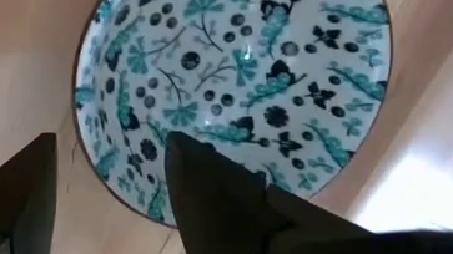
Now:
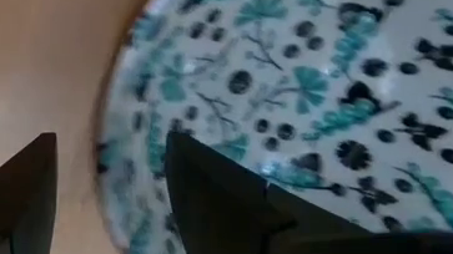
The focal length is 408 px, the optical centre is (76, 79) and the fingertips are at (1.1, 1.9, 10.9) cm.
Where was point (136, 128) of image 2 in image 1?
[109, 90]
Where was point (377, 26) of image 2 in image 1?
[288, 17]
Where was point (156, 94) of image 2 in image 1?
[124, 65]
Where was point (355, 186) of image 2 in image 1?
[276, 139]
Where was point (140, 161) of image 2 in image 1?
[112, 114]
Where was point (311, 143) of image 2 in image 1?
[246, 109]
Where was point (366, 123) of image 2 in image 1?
[285, 92]
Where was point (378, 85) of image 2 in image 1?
[292, 62]
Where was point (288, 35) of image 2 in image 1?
[226, 24]
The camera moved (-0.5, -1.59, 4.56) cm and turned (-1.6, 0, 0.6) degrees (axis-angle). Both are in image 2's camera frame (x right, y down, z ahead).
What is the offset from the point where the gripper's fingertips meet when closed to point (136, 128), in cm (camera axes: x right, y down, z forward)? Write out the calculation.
Match in image 1: (109, 90)
Lens distortion: small
Without the rotation = (109, 90) rotated by (1.6, 0, -0.6) degrees = (109, 78)
Shift in y = 78 − 128 = -50 px
Pixels from centre = 78 − 79 = -1 px
Depth = (focal length × move down − pixels from centre × move ahead) / shift = (408 × (-1.59) − (-1) × 4.56) / (-50) = (-648.72 − (-4.56)) / (-50) = -644.16 / (-50) = 12.9 cm
Right of the camera = (x − centre x) × depth / focal length = (136 − 76) × 12.9 / 408 = 1.9 cm
Down from the camera = (y − centre y) × depth / focal length = (128 − 79) × 12.9 / 408 = 1.5 cm
Offset = (right, down, depth) − fingertips = (1.9, 1.5, 12.9) − (1.1, 1.9, 10.9) = (0.8, -0.4, 2.0) cm
Is that point where the fingertips would close? no
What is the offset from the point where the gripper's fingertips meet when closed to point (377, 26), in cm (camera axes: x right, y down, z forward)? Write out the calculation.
Match in image 1: (288, 17)
Lens distortion: small
Without the rotation = (288, 17) rotated by (1.6, 0, -0.6) degrees = (288, 3)
Shift in x = 288 − 377 = -89 px
Pixels from centre = 288 − 76 = 212 px
Depth = (focal length × move right − pixels from centre × move ahead) / shift = (408 × (-0.5) − 212 × 4.56) / (-89) = (-204 − 966.72) / (-89) = -1170.72 / (-89) = 13.2 cm
Right of the camera = (x − centre x) × depth / focal length = (377 − 76) × 13.2 / 408 = 9.7 cm
Down from the camera = (y − centre y) × depth / focal length = (26 − 79) × 13.2 / 408 = -1.7 cm
Offset = (right, down, depth) − fingertips = (9.7, -1.7, 13.2) − (1.1, 1.9, 10.9) = (8.6, -3.6, 2.3) cm
Is that point where the fingertips would close? no
